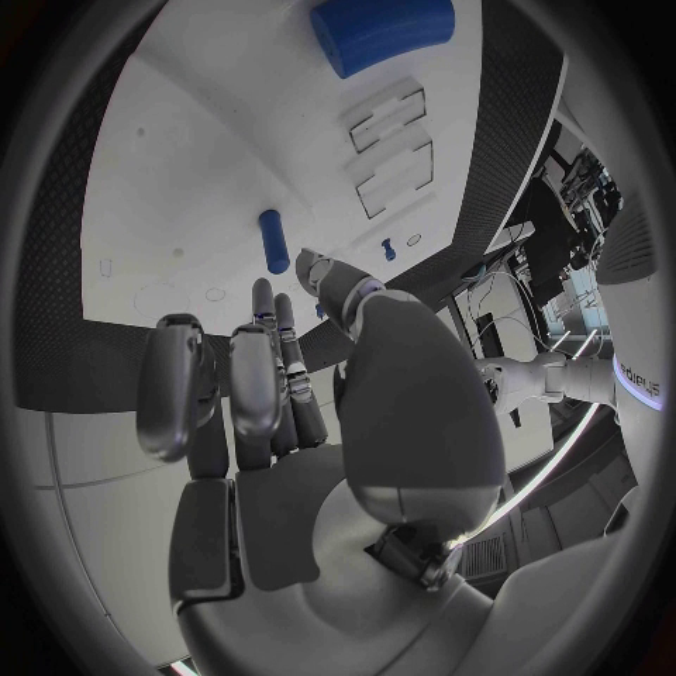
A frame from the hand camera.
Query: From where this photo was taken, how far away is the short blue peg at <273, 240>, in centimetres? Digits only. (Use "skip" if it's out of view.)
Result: 12.2
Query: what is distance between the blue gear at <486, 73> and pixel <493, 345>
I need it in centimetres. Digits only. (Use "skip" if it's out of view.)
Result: skip
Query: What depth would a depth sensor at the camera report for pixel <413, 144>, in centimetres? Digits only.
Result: 10.4
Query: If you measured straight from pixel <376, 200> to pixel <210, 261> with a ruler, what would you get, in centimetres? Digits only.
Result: 15.3
